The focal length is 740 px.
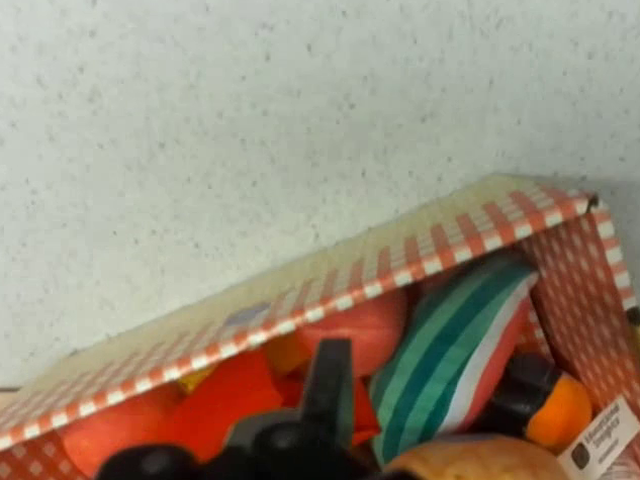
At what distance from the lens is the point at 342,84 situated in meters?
0.315

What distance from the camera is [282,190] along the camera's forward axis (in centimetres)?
33.4

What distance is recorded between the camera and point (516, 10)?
0.302m

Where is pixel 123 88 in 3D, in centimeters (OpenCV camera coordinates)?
(-7.9, -6.1, 31.6)

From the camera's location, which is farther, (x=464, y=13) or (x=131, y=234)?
(x=131, y=234)

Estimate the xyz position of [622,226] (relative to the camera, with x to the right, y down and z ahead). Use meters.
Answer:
(0.144, -0.007, 0.341)

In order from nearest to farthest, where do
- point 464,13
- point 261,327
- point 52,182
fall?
point 261,327 → point 464,13 → point 52,182

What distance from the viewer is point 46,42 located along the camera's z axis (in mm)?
309

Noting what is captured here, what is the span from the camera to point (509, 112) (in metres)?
0.319

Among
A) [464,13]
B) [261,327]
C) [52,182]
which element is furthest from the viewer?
[52,182]

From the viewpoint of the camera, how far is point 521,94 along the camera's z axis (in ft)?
1.035

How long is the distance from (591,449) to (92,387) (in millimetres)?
202

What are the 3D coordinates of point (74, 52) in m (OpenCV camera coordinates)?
(-0.096, -0.074, 0.310)

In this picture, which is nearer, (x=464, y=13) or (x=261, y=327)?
(x=261, y=327)

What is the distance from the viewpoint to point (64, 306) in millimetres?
357

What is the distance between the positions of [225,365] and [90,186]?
98 mm

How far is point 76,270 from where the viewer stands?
13.74 inches

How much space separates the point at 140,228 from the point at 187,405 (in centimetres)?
8.2

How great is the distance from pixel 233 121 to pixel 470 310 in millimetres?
128

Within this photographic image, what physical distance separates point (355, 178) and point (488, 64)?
75 mm

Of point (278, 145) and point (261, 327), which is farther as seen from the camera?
point (278, 145)

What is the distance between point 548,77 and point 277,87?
4.53 inches

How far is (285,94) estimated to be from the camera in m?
0.316
